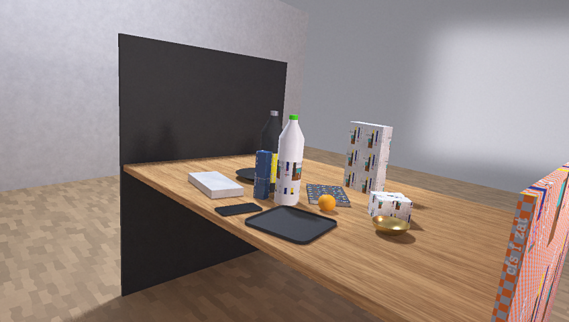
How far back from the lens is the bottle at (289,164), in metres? Around 1.156 m.
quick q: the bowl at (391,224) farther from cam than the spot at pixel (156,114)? Nope.
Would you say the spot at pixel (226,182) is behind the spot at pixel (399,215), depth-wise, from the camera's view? Yep.
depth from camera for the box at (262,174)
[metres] Around 1.207 m.
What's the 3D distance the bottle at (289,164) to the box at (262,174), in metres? Around 0.114 m.
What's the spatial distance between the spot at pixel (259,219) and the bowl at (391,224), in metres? Around 0.407 m.
